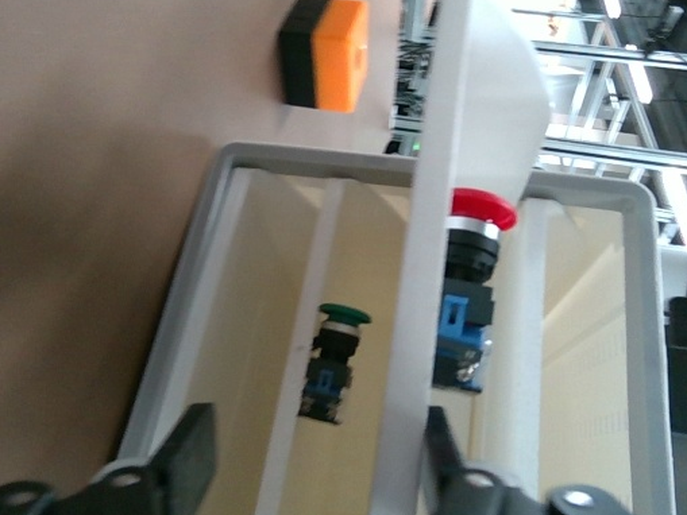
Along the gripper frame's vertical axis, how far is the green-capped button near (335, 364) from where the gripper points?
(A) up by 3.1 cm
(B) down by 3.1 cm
(B) down by 3.1 cm
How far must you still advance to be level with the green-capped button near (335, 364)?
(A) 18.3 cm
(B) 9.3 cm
(A) 18.3 cm
